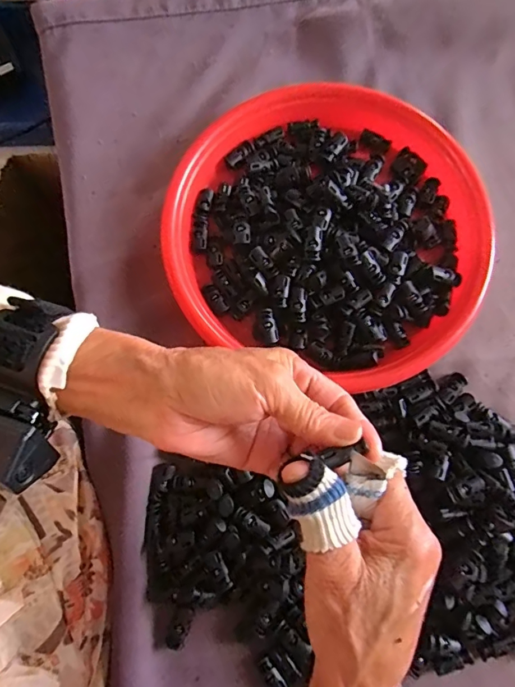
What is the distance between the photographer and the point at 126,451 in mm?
326

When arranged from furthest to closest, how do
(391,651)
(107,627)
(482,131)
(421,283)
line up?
1. (482,131)
2. (421,283)
3. (107,627)
4. (391,651)

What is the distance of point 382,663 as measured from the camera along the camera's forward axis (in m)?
0.19

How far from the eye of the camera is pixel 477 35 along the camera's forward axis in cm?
39.4

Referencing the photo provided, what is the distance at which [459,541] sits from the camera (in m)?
0.30

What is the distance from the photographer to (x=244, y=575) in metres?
0.31

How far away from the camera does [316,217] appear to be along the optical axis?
0.35m

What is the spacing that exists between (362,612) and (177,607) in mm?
174

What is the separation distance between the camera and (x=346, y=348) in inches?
13.57

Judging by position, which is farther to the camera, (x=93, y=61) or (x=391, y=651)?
(x=93, y=61)

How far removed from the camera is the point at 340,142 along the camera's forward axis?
0.37 meters

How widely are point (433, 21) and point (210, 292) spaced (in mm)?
318

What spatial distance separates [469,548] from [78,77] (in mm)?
510

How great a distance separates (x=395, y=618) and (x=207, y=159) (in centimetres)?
34.3

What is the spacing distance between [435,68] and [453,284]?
8.21 inches

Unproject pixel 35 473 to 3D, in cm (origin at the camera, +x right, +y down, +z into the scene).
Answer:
(-11.8, 6.9, 23.3)

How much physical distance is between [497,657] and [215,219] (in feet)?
1.27

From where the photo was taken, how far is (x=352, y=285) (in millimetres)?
342

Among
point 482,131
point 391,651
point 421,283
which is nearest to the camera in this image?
point 391,651

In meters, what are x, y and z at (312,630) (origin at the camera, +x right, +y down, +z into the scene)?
(0.025, 0.129, 0.199)

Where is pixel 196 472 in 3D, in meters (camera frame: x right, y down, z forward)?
(-0.046, 0.098, 0.333)

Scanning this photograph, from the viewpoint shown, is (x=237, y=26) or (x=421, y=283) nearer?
(x=421, y=283)

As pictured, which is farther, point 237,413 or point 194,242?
point 194,242
